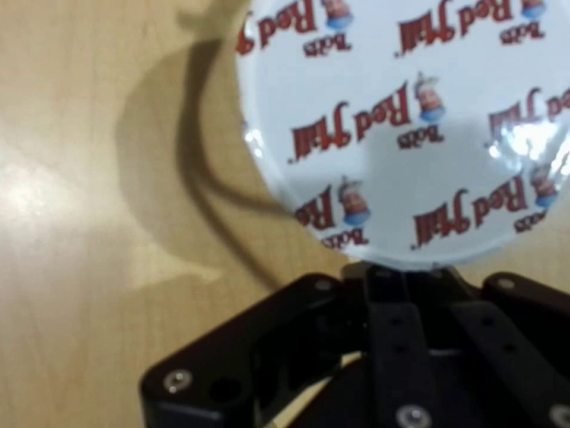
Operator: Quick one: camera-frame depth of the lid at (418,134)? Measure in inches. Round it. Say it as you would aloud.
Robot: Four inches.
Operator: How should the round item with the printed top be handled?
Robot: Grip it gently by its rim and keep it level, in case there is something inside that could spill.
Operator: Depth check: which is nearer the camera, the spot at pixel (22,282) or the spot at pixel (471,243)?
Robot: The spot at pixel (471,243).
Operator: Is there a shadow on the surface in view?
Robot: Yes, a shadow falls across the surface on the left.
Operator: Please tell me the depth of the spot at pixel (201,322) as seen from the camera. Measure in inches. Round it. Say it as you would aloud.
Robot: Eight inches.
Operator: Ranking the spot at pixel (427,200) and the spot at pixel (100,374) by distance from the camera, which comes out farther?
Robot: The spot at pixel (100,374).
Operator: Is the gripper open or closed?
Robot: The gripper looks closed or nearly closed, with its black fingers close together.
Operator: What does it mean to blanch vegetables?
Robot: Boil them briefly, then cool them quickly
